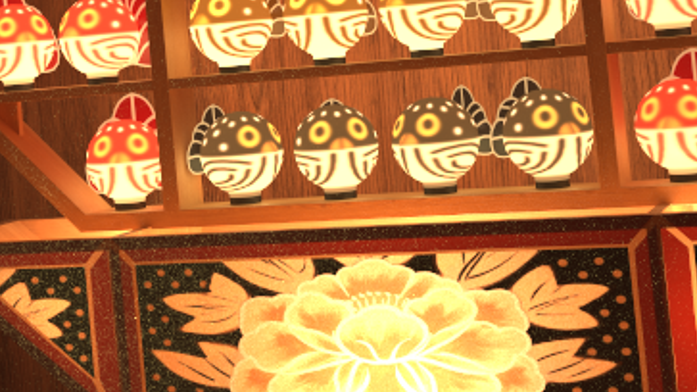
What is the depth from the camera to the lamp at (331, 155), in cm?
278.1
